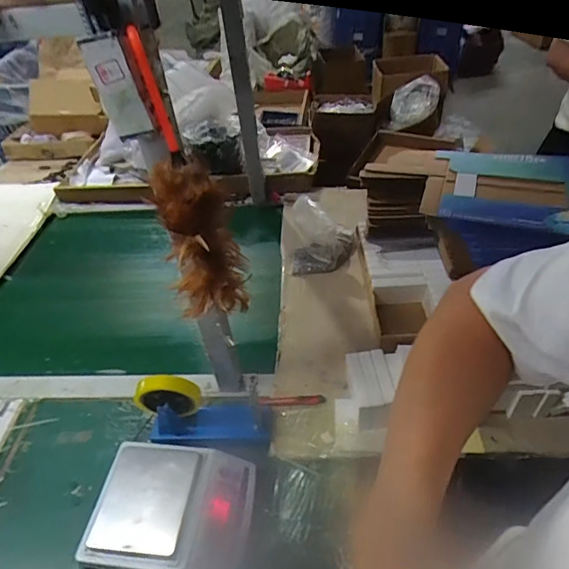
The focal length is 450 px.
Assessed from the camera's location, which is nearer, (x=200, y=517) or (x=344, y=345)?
(x=200, y=517)

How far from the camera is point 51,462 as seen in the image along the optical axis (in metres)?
0.785

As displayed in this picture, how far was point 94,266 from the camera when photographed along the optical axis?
123.3cm

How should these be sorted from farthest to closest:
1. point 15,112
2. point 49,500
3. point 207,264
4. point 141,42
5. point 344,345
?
1. point 15,112
2. point 344,345
3. point 49,500
4. point 207,264
5. point 141,42

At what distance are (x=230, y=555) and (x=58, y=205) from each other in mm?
1237

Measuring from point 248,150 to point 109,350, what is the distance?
66.3cm

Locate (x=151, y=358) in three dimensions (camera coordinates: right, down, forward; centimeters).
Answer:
(-28.8, 16.1, 97.3)

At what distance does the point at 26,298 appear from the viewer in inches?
46.38

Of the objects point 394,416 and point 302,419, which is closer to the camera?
point 394,416

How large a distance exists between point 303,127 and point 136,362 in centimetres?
100.8

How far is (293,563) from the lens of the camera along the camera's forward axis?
0.641 m

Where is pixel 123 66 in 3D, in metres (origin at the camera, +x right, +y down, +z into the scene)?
(-0.155, -0.209, 0.431)

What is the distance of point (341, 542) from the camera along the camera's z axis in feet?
2.172

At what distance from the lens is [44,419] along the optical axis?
846mm

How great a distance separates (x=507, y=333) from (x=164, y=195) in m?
0.373

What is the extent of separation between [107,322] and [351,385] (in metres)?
0.609

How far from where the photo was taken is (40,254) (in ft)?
4.261

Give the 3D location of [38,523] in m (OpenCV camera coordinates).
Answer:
(-0.388, 0.378, 0.711)

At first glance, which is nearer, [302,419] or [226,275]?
[226,275]

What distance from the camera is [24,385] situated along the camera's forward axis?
0.905 metres

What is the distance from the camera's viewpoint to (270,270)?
1105mm

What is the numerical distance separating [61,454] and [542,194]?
1062 mm

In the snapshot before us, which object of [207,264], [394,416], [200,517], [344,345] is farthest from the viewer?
[344,345]
